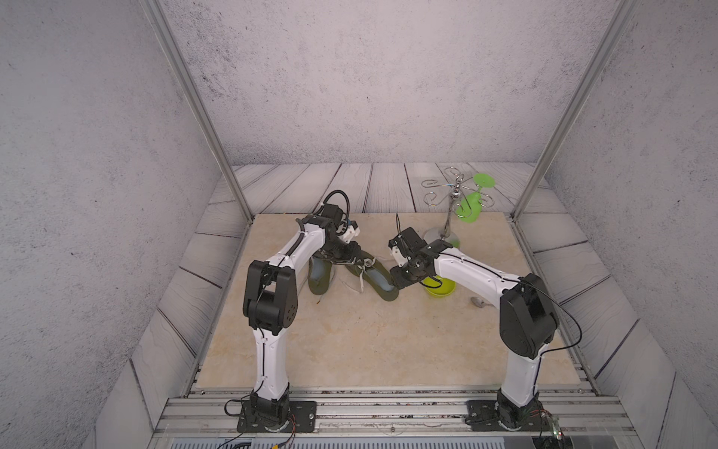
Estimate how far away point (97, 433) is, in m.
0.570
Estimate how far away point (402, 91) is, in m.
0.884
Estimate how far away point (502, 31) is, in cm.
76.8
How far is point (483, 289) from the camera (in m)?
0.555
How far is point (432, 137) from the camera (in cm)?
100.0
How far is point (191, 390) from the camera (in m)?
0.814
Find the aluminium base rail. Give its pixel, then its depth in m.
(372, 413), 0.759 m
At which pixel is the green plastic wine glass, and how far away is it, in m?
(472, 211), 1.020 m
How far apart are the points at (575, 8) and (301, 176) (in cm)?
95.8
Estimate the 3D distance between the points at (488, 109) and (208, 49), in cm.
85.7
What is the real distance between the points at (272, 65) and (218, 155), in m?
0.378
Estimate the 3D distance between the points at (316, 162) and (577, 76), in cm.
88.0
